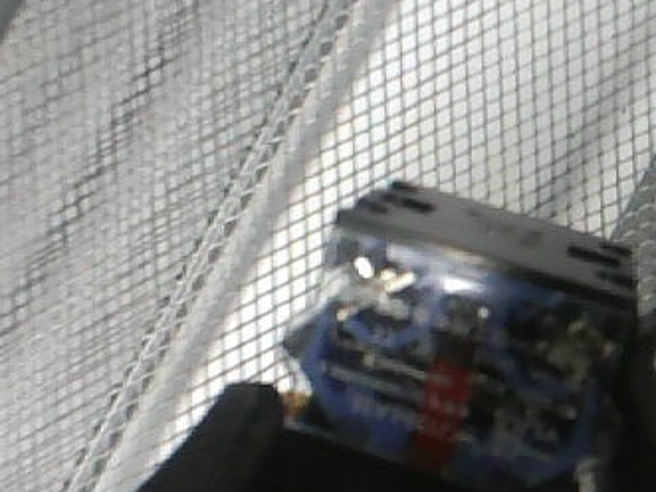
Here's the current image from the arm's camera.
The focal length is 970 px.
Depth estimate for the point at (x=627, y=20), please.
27.0 cm.
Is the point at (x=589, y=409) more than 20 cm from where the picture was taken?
No.
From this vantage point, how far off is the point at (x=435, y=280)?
10.9 cm.
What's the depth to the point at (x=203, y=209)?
29.1 cm.
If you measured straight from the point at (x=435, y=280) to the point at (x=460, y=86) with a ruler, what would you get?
17.8 cm.
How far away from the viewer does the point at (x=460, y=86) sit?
27.7 cm.
